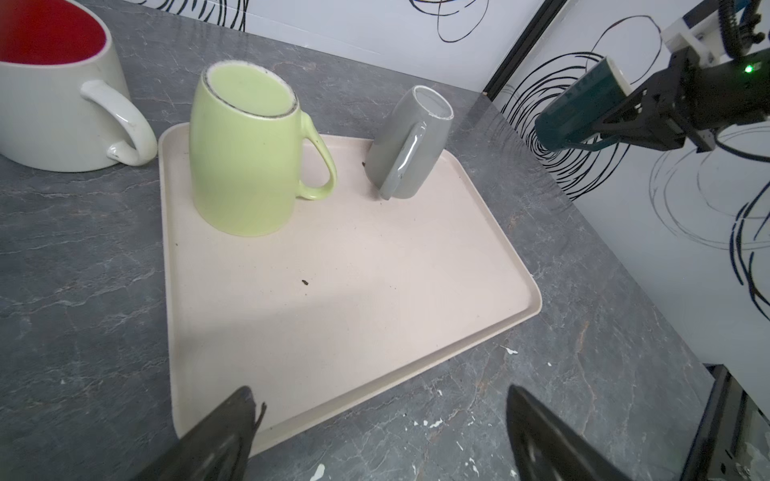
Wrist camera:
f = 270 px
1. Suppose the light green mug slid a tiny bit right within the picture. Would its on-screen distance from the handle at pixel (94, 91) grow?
yes
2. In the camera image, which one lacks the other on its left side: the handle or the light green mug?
the handle
